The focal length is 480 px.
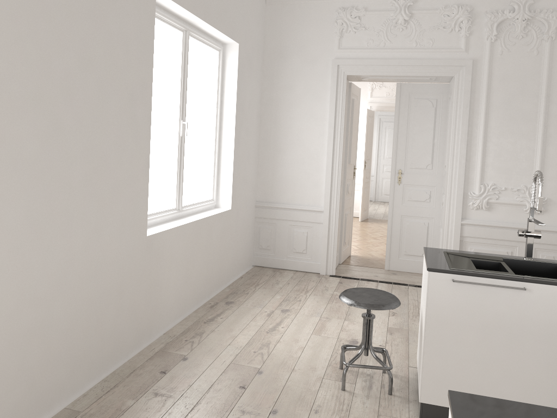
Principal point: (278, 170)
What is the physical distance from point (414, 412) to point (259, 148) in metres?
3.75

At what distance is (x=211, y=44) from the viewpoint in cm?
484

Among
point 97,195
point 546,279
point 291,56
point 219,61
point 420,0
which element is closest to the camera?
point 546,279

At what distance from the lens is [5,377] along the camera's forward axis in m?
2.32

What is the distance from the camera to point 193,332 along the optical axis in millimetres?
3875

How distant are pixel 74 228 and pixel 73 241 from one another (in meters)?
0.08

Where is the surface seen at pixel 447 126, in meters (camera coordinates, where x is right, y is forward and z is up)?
(1.97, 5.59, 0.51)

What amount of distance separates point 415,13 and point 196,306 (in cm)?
396

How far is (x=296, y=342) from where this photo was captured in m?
3.79

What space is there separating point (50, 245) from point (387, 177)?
41.9 feet

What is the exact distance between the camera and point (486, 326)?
2.66 metres

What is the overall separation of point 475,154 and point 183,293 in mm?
3492

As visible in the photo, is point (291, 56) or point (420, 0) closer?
point (420, 0)

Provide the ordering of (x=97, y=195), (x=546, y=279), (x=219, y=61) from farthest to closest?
(x=219, y=61) → (x=97, y=195) → (x=546, y=279)

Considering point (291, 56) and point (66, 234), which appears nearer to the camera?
point (66, 234)

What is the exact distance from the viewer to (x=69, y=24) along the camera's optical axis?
2.59 meters

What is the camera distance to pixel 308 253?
592 cm

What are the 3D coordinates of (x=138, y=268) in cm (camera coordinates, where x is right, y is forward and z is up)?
(-100, 344, -70)

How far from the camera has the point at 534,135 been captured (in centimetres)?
522

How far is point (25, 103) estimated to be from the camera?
2.33 meters

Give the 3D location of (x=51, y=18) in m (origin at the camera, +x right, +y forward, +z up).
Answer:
(-1.16, 2.46, 0.78)

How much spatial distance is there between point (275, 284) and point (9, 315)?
3.30 metres

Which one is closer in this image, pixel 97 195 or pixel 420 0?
pixel 97 195
